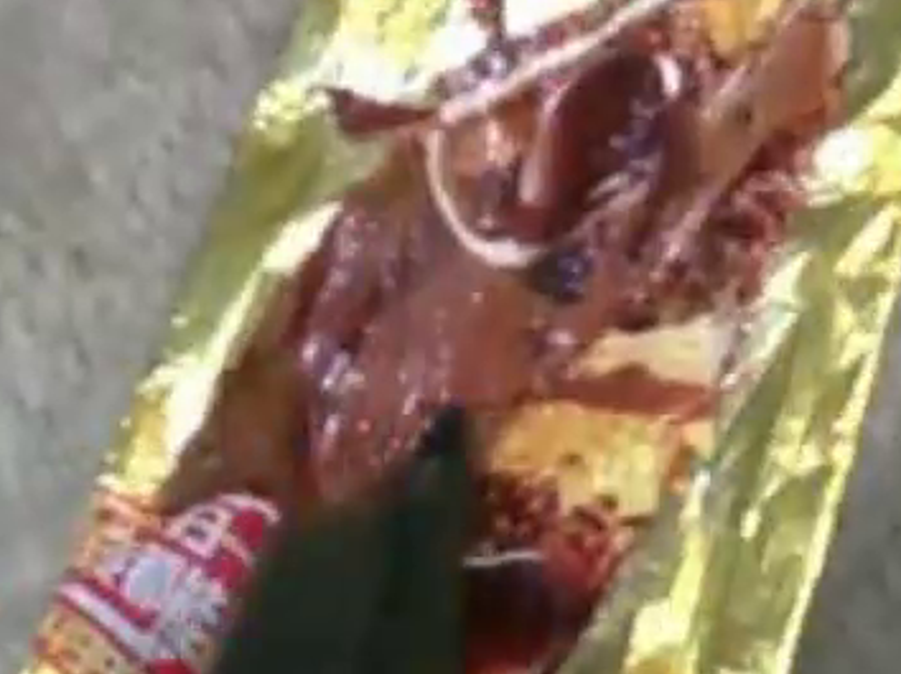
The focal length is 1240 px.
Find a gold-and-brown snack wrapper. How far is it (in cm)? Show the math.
Pixel: (581, 169)
Edges: (178, 310), (839, 497)
Apparent span = sqrt((839 - 178)**2 + (497 - 310)**2) = 687 px
Physical span ~ 6.8 cm
Depth = focal length * physical span / apparent span = 1240 * 6.8 / 687 = 12.3 cm
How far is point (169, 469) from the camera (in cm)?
11.8
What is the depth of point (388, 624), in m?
0.096
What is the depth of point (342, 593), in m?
0.096
